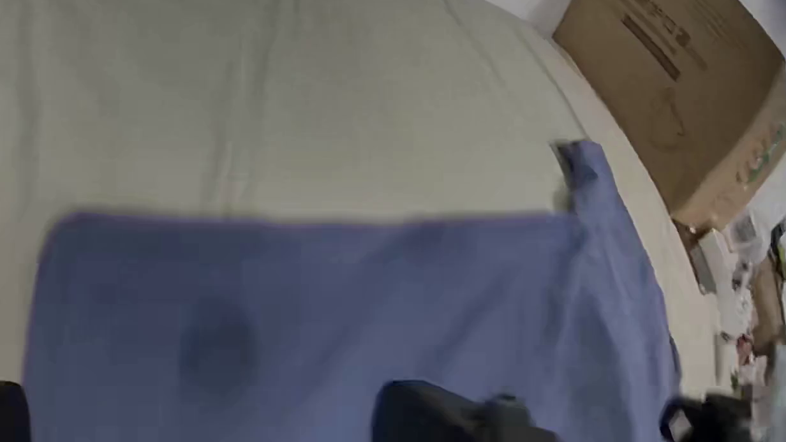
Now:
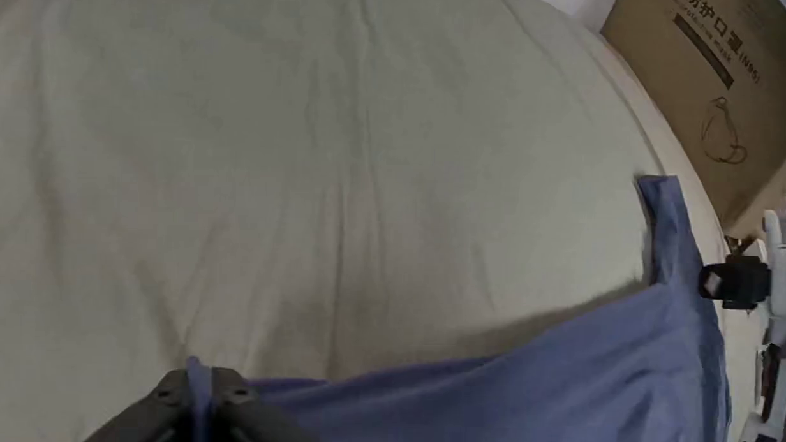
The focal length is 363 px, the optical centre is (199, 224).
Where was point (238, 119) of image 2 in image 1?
[177, 63]
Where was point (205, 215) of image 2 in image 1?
[143, 120]
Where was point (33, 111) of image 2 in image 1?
[19, 57]
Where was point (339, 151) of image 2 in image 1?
[253, 85]
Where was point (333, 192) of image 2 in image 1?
[244, 110]
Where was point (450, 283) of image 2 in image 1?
[339, 175]
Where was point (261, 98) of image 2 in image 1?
[197, 50]
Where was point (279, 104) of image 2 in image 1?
[211, 55]
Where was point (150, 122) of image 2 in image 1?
[109, 63]
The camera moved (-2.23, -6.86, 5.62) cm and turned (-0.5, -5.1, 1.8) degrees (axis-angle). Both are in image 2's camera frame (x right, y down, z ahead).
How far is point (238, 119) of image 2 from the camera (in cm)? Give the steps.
Match in image 1: (177, 63)
Lens distortion: too large to triangulate
Estimated depth ≈ 22.6 cm
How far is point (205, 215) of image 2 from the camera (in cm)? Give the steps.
Match in image 1: (143, 120)
Lens distortion: small
With the camera's turn undone = (143, 120) rotated by (0.5, 5.1, -1.8) degrees = (172, 119)
Disparity in y = 119 - 215 = -96 px
Pixels from centre = 119 - 224 = -105 px
Depth = (focal length · move down - pixels from centre · move ahead) / disparity = (363 · (-6.86) - (-105) · 5.62) / (-96) = (-2490.18 - (-590.1)) / (-96) = -1900.08 / (-96) = 19.8 cm
